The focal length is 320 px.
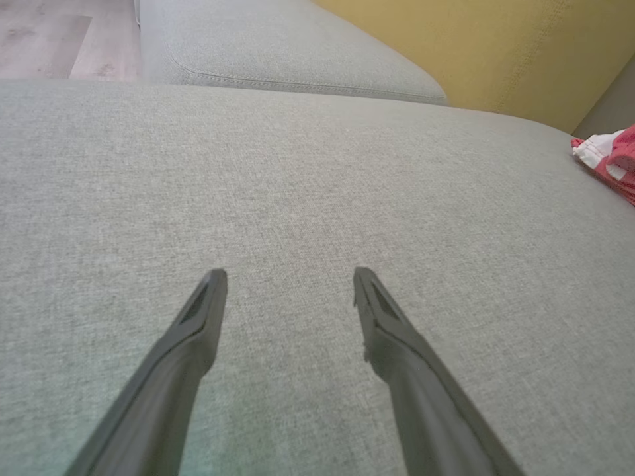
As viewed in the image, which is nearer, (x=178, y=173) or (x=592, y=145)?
(x=178, y=173)

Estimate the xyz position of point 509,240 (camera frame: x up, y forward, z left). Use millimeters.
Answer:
(-2, 211, -120)

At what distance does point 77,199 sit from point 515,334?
8.59 inches

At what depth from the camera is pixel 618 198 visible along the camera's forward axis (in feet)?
1.084

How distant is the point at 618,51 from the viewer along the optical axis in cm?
64.2

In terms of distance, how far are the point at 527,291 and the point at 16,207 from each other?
0.257 metres

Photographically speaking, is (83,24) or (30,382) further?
(83,24)

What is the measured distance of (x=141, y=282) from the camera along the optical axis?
0.398 feet

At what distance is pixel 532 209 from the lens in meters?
0.249

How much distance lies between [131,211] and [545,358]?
0.676 feet

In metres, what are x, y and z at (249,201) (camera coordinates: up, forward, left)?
(0.019, 0.172, 0.037)

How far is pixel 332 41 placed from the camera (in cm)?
63.0

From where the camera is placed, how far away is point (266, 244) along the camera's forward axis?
15.3 centimetres

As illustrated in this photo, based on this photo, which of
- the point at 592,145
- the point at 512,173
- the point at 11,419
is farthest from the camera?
the point at 592,145

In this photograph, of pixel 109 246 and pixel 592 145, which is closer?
pixel 109 246

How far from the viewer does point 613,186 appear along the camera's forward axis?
0.343m

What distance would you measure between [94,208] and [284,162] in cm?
11.2

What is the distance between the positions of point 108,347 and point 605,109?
1.012 metres

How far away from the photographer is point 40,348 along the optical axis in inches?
3.74

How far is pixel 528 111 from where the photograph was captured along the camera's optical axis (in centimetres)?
66.6

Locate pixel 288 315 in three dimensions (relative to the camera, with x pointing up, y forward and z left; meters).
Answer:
(-0.032, 0.130, 0.012)

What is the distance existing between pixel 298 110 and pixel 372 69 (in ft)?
1.223

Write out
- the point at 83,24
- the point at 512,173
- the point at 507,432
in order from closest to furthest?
the point at 507,432 < the point at 512,173 < the point at 83,24
